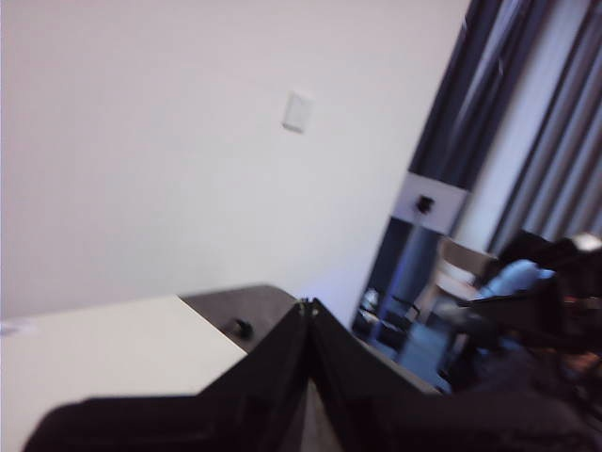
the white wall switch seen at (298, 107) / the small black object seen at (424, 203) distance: 0.90 meters.
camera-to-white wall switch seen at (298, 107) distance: 1.09 meters.
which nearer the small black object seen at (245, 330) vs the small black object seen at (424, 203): The small black object seen at (245, 330).
